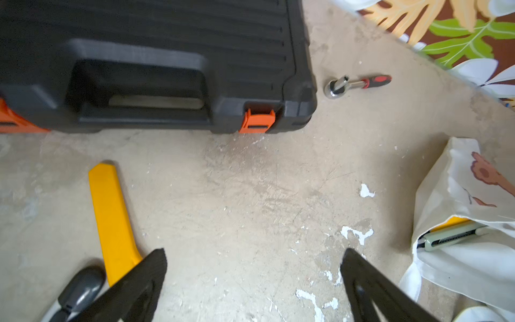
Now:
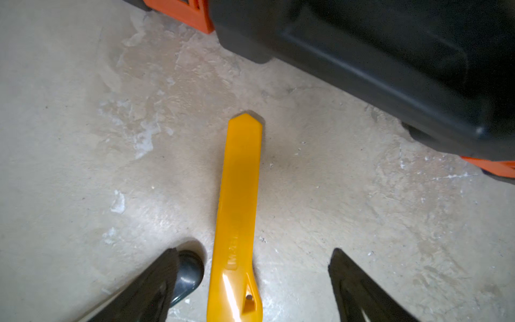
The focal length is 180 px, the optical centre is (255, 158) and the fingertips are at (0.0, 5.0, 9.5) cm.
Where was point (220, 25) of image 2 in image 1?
[49, 127]
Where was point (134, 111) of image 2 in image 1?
[17, 195]
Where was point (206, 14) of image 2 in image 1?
[35, 126]
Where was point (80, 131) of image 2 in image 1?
out of view
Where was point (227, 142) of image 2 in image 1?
[90, 185]
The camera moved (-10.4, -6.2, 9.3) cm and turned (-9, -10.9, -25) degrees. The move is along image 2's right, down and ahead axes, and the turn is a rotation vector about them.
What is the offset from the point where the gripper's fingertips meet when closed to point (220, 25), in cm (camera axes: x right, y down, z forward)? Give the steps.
In image 1: (49, 127)
Lens distortion: small
Without the rotation = (49, 127) rotated by (9, 10.9, 25) degrees = (136, 35)
Shift in x = 136 − 220 = -84 px
Pixels from centre = 136 − 255 = -119 px
Depth = (focal length × move right − pixels from centre × move ahead) ÷ shift = (180 × (-10.4) − (-119) × 9.3) ÷ (-84) = (-1872 − (-1106.7)) ÷ (-84) = -765.3 ÷ (-84) = 9.1 cm
Right of the camera ≈ -1.8 cm
Down from the camera ≈ -6.2 cm
From the fingertips = (right, down, depth) − fingertips = (-1.8, -6.2, 9.1) − (0.0, 5.0, 9.5) = (-1.8, -11.2, -0.4) cm
Would closing now pinch that exact spot? no
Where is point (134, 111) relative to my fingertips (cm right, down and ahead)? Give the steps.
In image 1: (17, 195)
Lens distortion: small
Without the rotation = (17, 195) rotated by (9, 10.9, 25) degrees = (99, 84)
Shift in x = 99 − 134 = -35 px
Pixels from centre = 99 − 255 = -156 px
Depth = (focal length × move right − pixels from centre × move ahead) ÷ shift = (180 × (-10.4) − (-156) × 9.3) ÷ (-35) = (-1872 − (-1450.8)) ÷ (-35) = -421.2 ÷ (-35) = 12.0 cm
Right of the camera ≈ -8.0 cm
Down from the camera ≈ -2.9 cm
From the fingertips = (right, down, depth) − fingertips = (-8.0, -2.9, 12.0) − (0.0, 5.0, 9.5) = (-8.0, -7.9, 2.5) cm
Would closing now pinch that exact spot? no
